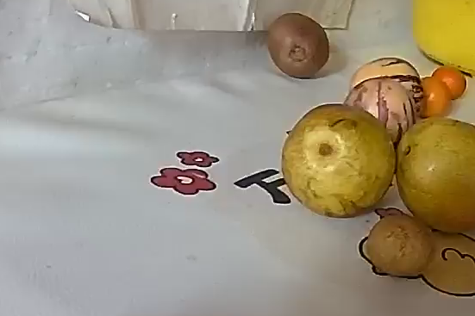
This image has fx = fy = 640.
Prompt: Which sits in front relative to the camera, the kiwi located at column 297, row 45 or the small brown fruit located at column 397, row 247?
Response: small brown fruit

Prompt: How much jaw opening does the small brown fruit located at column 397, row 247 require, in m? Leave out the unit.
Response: 0.027

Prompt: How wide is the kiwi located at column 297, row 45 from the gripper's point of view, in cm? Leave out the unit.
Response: 5.6

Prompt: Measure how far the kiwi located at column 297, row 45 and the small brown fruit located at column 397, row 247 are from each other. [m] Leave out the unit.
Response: 0.296

